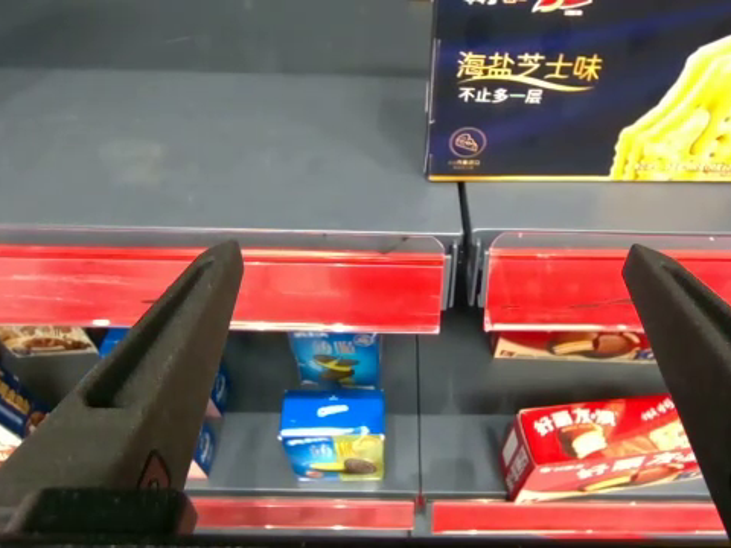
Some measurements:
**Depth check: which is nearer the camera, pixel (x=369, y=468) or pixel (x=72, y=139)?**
pixel (x=72, y=139)

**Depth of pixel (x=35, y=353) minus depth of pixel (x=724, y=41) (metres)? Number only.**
0.459

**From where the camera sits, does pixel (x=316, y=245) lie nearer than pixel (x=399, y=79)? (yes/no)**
yes

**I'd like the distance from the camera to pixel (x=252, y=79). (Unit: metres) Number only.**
0.304

